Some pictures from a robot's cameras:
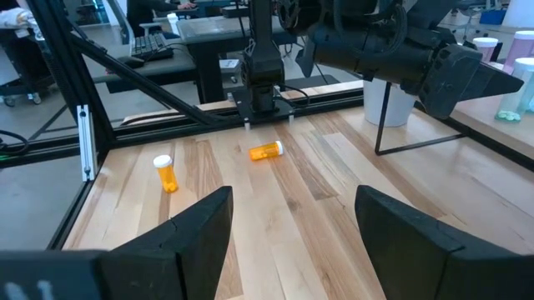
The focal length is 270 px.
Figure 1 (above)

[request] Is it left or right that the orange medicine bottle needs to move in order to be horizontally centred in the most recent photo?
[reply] right
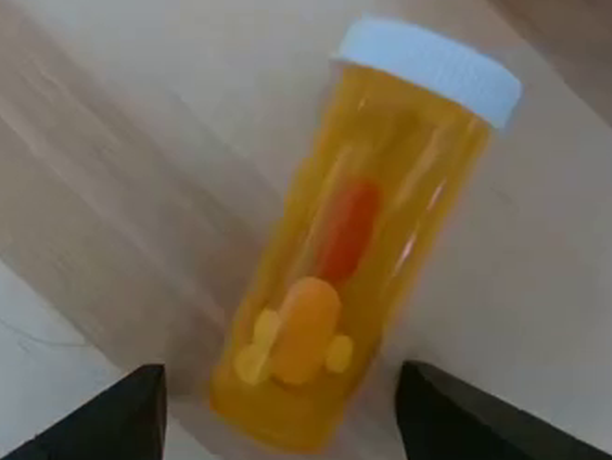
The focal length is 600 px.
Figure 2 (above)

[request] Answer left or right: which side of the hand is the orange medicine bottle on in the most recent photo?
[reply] right
